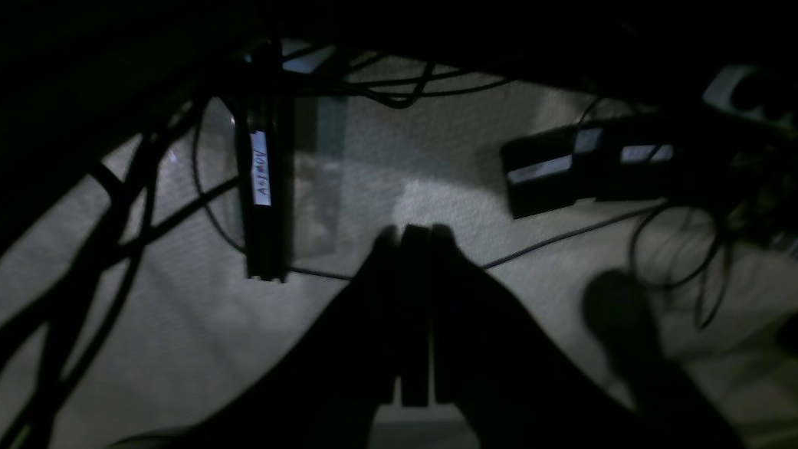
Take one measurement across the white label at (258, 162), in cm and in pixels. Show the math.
Actual span ≈ 8.3 cm
Edges: (256, 130), (262, 205)
Span in the image = √((262 - 256)² + (205 - 130)²) = 75 px
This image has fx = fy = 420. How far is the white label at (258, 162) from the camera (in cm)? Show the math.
Distance from the camera = focal length × actual span / span in the image = 420 × 8.3 / 75 = 46.5 cm
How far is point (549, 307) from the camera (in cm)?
72.8
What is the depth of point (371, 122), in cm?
52.9
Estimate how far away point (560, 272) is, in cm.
68.6
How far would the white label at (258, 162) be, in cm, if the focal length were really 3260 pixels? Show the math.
Distance from the camera = focal length × actual span / span in the image = 3260 × 8.3 / 75 = 360.8 cm
